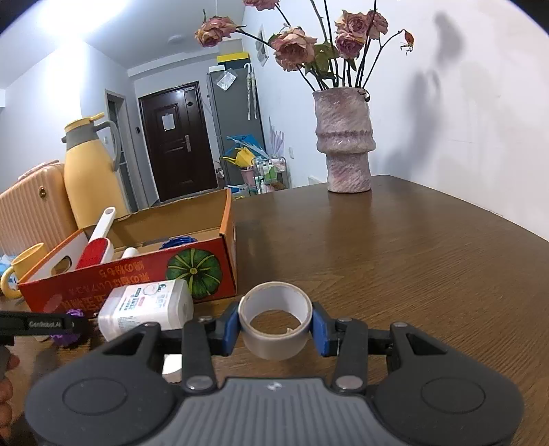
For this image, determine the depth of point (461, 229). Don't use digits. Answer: Thirty-three centimetres
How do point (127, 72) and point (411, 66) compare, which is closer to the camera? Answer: Point (411, 66)
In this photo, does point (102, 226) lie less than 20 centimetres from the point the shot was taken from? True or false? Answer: False
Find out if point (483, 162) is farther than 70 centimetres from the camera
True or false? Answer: False
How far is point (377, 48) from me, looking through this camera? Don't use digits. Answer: Fifty-three centimetres
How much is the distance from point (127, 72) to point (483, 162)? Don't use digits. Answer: Five hundred thirteen centimetres
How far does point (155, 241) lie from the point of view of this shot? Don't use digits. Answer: Forty-five centimetres
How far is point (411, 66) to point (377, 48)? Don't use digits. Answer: Sixteen centimetres
